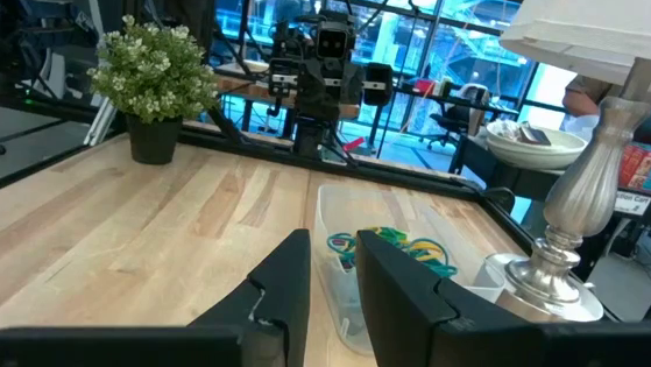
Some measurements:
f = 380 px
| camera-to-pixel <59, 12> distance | 64.2 cm |
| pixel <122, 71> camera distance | 50.9 cm |
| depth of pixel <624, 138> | 38.2 cm |
